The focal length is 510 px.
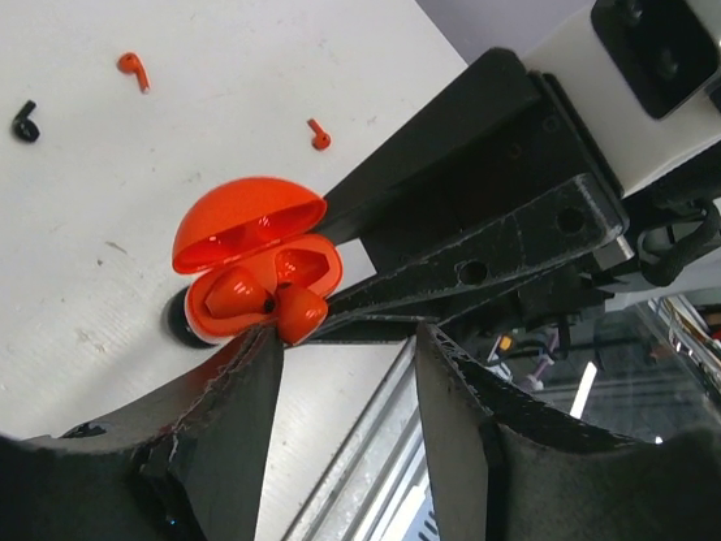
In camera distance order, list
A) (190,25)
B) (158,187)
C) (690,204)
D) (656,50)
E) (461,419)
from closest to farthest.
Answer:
(461,419) < (656,50) < (690,204) < (158,187) < (190,25)

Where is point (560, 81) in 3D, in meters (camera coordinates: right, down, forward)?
(0.066, -0.063, 0.171)

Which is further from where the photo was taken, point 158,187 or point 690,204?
point 158,187

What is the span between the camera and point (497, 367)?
0.546m

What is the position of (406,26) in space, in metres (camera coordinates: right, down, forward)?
(0.055, -0.292, 0.610)

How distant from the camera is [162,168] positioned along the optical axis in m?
0.396

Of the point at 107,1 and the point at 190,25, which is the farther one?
the point at 190,25

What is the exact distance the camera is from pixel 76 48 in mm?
383

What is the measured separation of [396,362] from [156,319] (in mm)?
217

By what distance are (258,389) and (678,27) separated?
136 millimetres

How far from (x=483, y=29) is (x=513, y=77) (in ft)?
1.847

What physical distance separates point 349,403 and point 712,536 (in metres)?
0.412

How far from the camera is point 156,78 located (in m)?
0.414

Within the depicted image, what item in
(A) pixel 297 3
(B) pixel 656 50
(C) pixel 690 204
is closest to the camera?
(B) pixel 656 50

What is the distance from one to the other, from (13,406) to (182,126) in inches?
9.47

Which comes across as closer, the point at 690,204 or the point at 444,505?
the point at 444,505

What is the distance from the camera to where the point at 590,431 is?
7.3 centimetres

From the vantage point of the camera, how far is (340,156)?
0.499 m

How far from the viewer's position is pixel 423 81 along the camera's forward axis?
0.598m

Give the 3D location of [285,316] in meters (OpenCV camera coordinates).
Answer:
(-0.021, 0.013, 0.145)

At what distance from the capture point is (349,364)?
44.2cm

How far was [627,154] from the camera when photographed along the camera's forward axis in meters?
0.165

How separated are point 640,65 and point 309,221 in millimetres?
107
